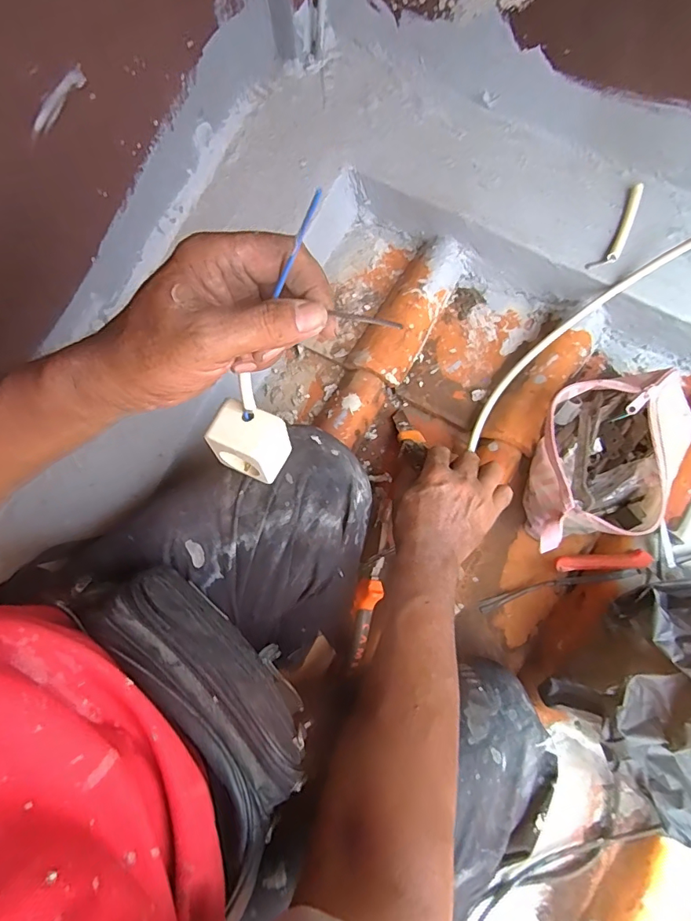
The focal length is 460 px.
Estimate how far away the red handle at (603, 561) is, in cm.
50.4
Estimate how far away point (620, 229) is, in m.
0.50
